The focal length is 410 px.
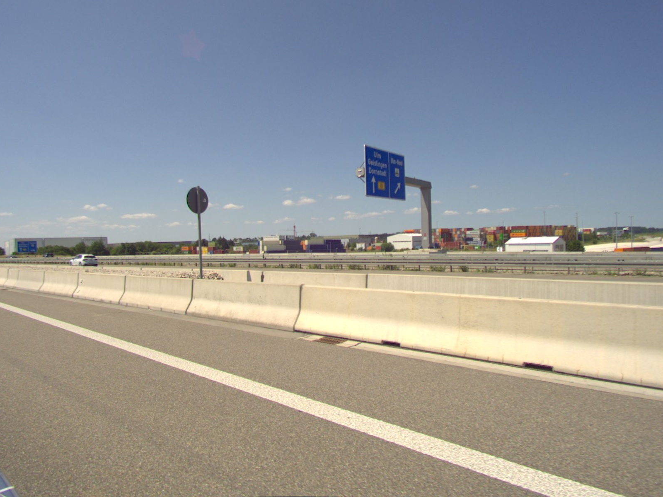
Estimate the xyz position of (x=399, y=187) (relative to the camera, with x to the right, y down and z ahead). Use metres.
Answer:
(5.88, -5.15, 36.68)

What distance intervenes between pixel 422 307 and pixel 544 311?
1.59 metres

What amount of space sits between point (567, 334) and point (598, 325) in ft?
1.09

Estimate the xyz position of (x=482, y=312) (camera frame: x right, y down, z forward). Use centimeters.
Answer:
(202, 83, 574)

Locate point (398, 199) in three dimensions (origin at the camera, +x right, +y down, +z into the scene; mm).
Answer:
(5720, -4121, 36216)

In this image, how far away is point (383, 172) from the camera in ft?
113

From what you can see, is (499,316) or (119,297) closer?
(499,316)

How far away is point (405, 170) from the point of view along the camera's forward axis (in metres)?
37.3

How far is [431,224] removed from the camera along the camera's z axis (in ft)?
137

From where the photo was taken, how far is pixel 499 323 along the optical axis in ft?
18.4

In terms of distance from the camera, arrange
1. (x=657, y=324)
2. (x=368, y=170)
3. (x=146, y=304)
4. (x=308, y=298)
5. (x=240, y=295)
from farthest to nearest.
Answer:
(x=368, y=170) > (x=146, y=304) > (x=240, y=295) > (x=308, y=298) > (x=657, y=324)

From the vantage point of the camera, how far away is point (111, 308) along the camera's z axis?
37.0 feet

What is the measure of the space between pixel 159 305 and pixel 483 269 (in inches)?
814

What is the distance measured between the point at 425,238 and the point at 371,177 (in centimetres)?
1110

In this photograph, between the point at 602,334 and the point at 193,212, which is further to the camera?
the point at 193,212

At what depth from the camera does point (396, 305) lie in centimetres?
652

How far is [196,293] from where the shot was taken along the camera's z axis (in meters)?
9.65

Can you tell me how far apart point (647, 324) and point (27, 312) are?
41.6 feet

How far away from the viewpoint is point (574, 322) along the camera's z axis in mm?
5117

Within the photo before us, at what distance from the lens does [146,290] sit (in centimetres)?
1107

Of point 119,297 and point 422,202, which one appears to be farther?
point 422,202

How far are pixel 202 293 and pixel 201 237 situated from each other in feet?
8.46

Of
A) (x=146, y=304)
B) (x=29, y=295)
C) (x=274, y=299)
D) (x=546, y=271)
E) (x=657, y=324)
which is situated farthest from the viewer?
(x=546, y=271)
